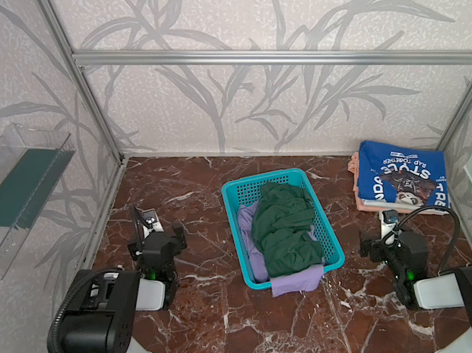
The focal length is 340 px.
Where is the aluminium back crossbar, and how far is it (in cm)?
(453, 58), 96.1 cm
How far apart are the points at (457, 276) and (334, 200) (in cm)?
59.3
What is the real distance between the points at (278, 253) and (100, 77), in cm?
75.7
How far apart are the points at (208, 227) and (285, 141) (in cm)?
43.5
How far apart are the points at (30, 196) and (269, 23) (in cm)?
71.3
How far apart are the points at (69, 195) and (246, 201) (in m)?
0.527
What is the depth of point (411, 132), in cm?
122.3
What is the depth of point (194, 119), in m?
1.170
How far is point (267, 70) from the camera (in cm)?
103.1
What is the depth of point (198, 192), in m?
1.137
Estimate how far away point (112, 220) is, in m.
1.062
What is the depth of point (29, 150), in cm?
80.2
